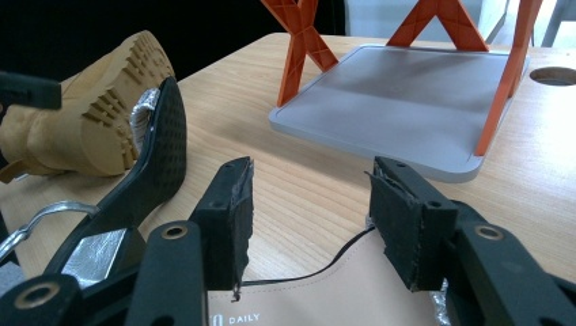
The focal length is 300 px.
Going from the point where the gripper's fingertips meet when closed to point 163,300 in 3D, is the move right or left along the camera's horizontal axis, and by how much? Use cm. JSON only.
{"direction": "left", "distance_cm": 3.0}

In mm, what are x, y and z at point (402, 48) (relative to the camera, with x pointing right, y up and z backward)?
(181, 179, -460)

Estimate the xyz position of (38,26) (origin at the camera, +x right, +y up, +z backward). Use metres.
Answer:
(-0.646, 0.353, -0.763)

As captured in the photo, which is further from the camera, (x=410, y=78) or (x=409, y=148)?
(x=410, y=78)

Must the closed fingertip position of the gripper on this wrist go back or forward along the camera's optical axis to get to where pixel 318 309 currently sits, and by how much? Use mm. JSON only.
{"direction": "forward", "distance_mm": 73}

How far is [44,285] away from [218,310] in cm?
16.1

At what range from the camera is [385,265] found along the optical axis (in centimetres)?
19.4

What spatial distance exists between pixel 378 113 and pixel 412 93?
58mm

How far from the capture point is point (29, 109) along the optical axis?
0.34 meters

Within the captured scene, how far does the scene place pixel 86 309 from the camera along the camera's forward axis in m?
0.06

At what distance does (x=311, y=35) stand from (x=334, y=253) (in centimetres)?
29.2

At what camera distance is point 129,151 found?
37.2 cm

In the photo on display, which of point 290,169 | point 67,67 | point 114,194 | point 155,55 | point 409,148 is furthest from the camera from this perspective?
point 67,67

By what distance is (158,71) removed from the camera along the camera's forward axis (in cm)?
46.3

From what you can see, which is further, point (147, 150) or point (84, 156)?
point (84, 156)

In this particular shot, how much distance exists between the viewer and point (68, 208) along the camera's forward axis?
0.21 meters

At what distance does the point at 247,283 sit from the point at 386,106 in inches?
9.88

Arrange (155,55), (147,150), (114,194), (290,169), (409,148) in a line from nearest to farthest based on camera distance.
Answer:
(114,194) → (147,150) → (409,148) → (290,169) → (155,55)

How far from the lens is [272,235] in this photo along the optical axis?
0.819 ft

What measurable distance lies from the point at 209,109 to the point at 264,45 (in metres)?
0.26

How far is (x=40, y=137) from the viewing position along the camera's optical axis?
0.33 meters

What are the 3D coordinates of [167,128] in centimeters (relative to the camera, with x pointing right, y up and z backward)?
(-11.6, 3.3, -28.5)

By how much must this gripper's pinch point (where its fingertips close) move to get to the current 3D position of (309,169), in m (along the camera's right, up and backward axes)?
(0.014, 0.000, -0.192)

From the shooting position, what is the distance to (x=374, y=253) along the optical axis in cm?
20.3

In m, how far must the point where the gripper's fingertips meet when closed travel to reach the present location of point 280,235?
0.15

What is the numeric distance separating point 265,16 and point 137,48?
3.176 feet

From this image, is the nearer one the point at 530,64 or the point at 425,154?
the point at 425,154
